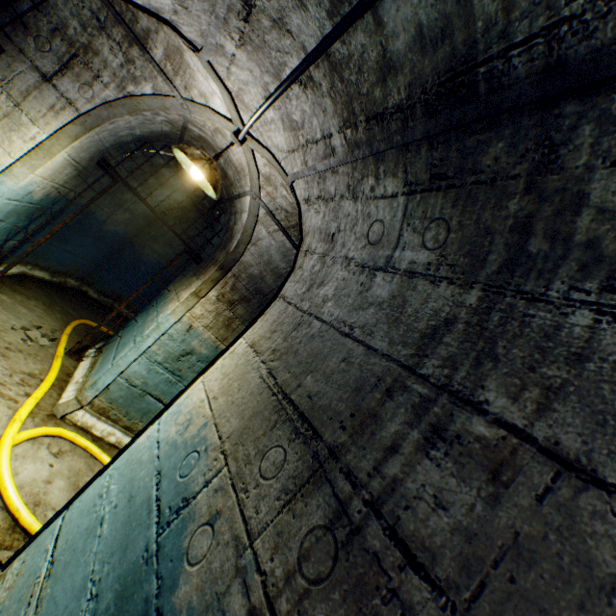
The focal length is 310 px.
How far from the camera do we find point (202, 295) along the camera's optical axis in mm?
3531

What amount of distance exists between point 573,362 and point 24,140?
3862 mm

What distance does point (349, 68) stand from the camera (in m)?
1.29

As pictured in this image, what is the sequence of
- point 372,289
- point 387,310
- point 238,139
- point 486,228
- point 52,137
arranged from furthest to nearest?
point 52,137
point 238,139
point 372,289
point 387,310
point 486,228

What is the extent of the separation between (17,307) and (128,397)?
87.0 inches

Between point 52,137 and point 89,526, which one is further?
point 52,137

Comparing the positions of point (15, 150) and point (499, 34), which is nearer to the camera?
point (499, 34)

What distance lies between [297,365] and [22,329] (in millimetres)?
4257

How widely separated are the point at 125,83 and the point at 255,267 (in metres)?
2.00

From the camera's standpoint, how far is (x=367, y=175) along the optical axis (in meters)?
1.46

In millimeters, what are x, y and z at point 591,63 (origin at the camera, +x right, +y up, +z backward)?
(622, 537, -676)

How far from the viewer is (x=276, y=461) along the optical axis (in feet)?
3.36

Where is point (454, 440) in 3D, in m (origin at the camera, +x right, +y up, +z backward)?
(0.35, -0.31, -0.73)

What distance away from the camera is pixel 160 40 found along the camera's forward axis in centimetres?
235

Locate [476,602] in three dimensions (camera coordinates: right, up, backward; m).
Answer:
(0.29, -0.51, -0.53)

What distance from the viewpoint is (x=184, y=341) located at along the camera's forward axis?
3557 mm

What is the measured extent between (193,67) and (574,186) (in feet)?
8.74

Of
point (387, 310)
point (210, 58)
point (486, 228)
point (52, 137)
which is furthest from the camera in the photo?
point (52, 137)

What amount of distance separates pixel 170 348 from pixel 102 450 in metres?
1.18

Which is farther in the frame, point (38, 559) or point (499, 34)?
point (38, 559)

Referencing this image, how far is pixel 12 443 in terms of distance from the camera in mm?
2354

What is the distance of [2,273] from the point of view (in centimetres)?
363

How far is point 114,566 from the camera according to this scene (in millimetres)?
1138
